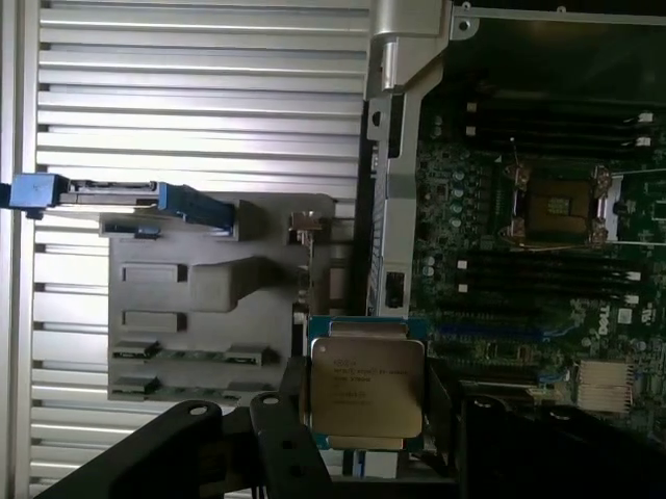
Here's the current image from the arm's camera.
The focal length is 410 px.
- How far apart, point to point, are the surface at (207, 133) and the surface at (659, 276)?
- Around 438 millimetres.
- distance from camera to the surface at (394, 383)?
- Around 138 millimetres.
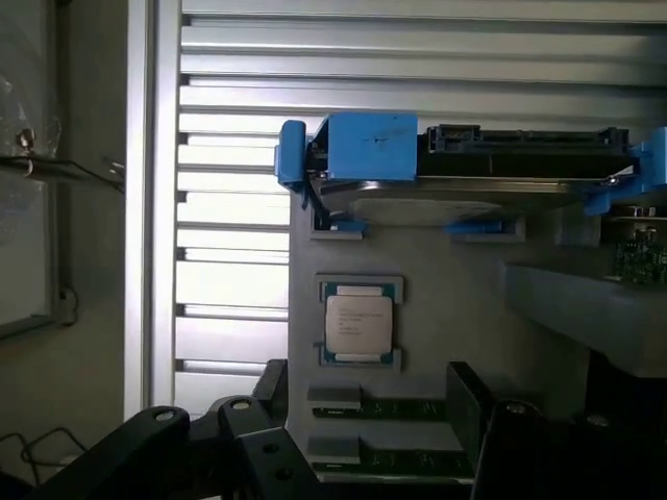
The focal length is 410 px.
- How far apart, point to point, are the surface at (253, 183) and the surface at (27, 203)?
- Around 1018 millimetres.
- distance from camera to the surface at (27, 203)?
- Around 1012 millimetres.
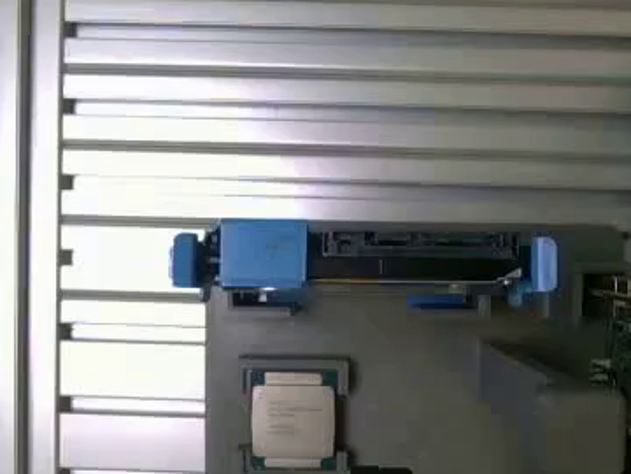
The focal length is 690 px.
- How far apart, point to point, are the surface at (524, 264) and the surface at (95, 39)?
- Around 270 millimetres.
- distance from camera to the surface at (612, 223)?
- Around 364 millimetres.
